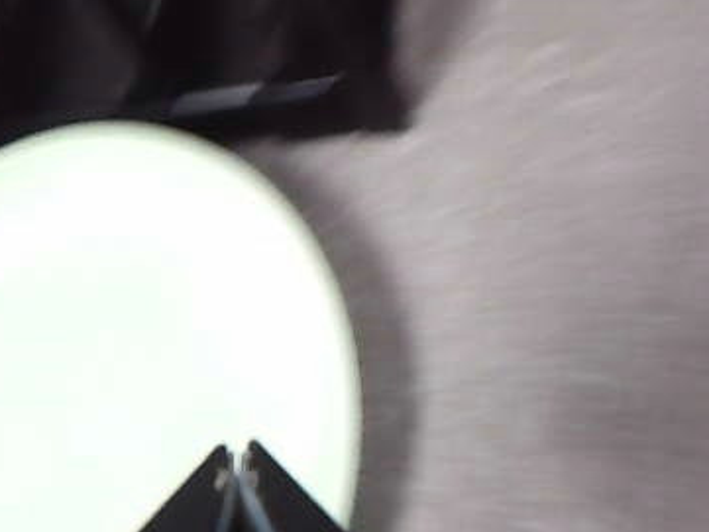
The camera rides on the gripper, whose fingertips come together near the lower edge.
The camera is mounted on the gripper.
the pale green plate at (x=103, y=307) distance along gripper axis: 17.0 cm
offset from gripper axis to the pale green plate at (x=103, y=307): 4.6 cm left / 3.8 cm down
